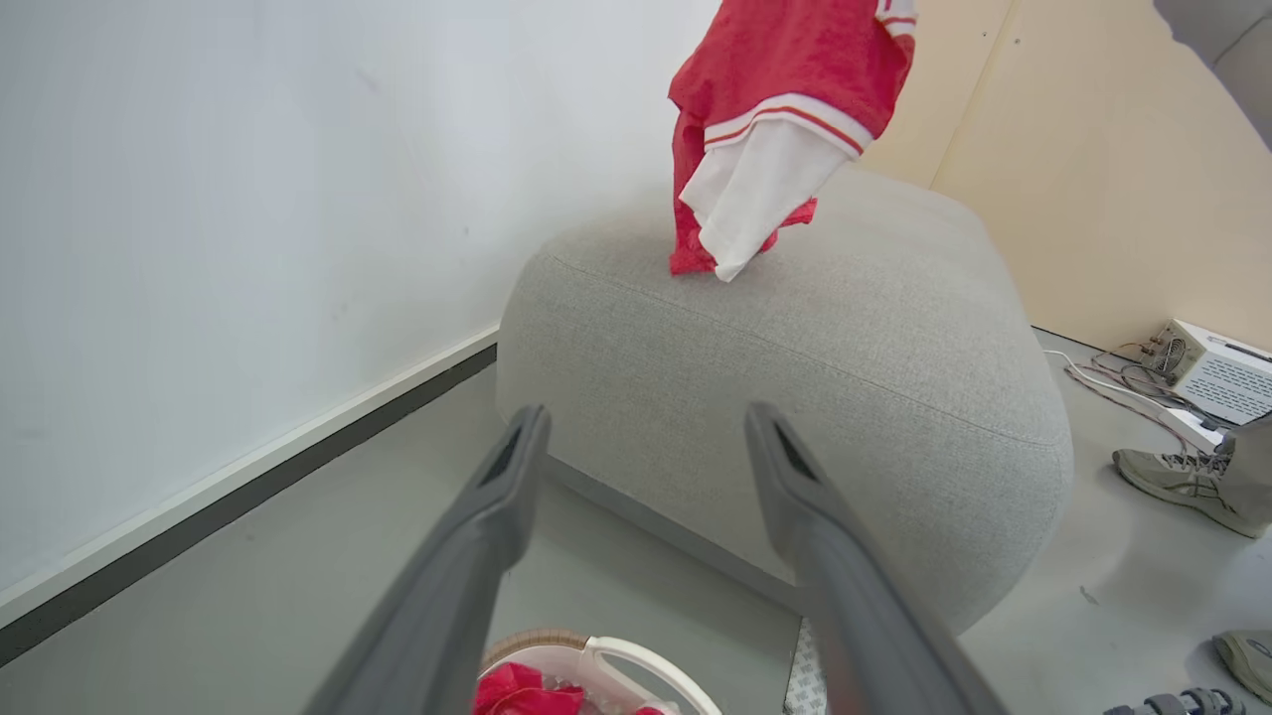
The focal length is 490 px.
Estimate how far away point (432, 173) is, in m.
0.593
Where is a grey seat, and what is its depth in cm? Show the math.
Location: (795, 328)
Endpoints: (562, 235), (1062, 510)
Span in the image = √((1062 - 562)² + (510 - 235)²) = 571 px
Real span ≈ 50.5 cm
Distance from the camera = focal length × real span / span in the image = 490 × 50.5 / 571 = 43.3 cm
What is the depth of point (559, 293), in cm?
47.9
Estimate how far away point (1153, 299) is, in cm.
140.0
